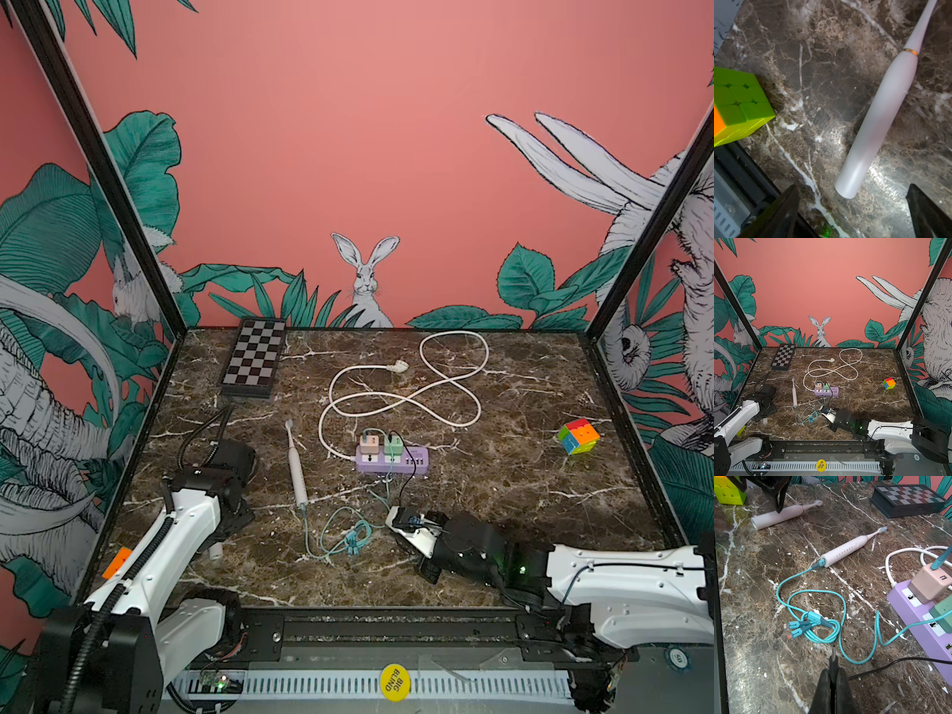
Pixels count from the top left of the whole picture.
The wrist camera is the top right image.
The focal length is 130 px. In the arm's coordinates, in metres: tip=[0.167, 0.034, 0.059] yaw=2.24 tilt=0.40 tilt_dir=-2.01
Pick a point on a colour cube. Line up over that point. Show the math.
Colour cube: at (717, 103)
Spot straight below the gripper: (857, 170)
Gap right in the picture ≈ -0.112 m
Gap up in the picture ≈ 0.059 m
Picture right, in the arm's axes = (cos(yaw), sin(yaw)) = (cos(2.24), sin(2.24)) = (-0.620, 0.784)
Picture up, in the arm's axes = (-sin(yaw), cos(yaw)) = (-0.784, -0.620)
Move = gap right × picture right + gap up × picture up = -0.112 × (-0.620, 0.784) + 0.059 × (-0.784, -0.620) = (0.023, -0.124) m
New position = tip + move = (0.167, 0.034) + (0.023, -0.124) = (0.190, -0.090) m
Length of the move = √(0.023² + (-0.124)²) = 0.126 m
Lined up before moving (within 0.02 m)? 0.126 ≥ 0.02, so no
